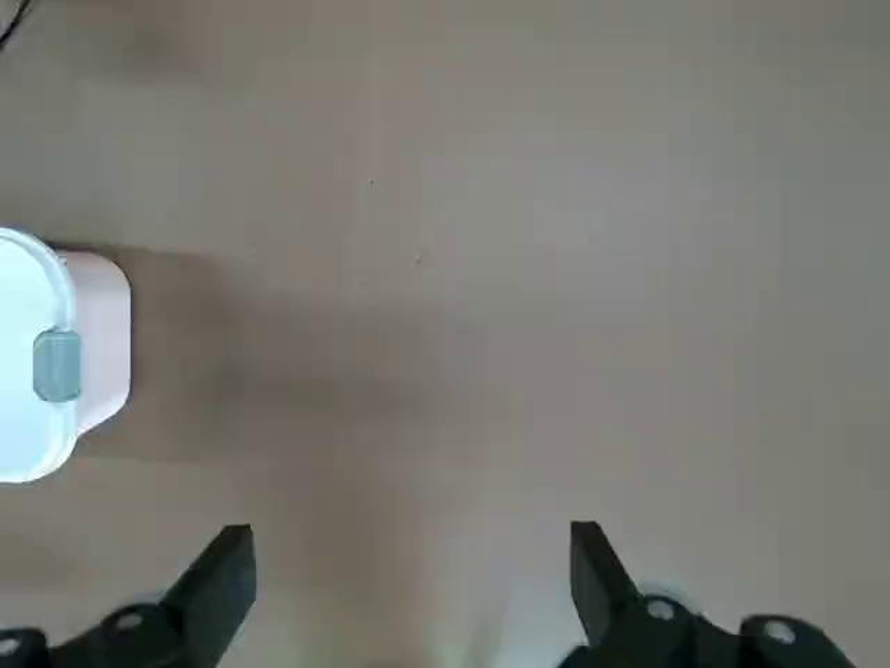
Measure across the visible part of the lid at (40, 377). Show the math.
Actual size: about 21.8 cm
Endpoints: (40, 242), (40, 476)
Size in pixels = 476 - 242 = 234 px
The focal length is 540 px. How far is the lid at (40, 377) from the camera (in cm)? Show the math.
Depth = focal length * actual size / size in pixels = 540 * 21.8 / 234 = 50.3 cm
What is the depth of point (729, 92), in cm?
56.8
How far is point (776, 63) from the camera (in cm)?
56.2
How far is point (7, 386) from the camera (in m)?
0.488
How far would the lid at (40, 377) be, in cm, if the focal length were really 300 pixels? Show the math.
Depth = focal length * actual size / size in pixels = 300 * 21.8 / 234 = 27.9 cm
